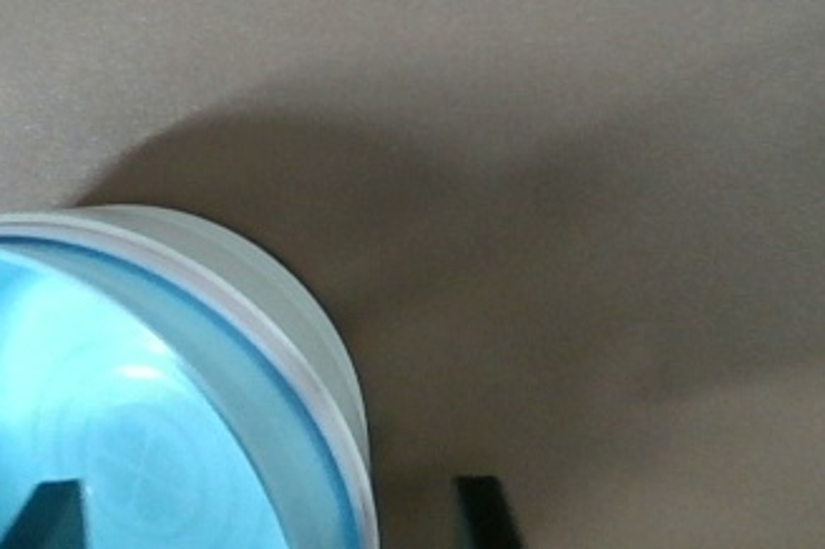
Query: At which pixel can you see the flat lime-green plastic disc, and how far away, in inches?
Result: I can't answer that: there isn't a flat lime-green plastic disc in the photo.
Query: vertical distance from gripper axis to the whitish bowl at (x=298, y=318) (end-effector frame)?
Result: Nudge it 1.1 inches up.
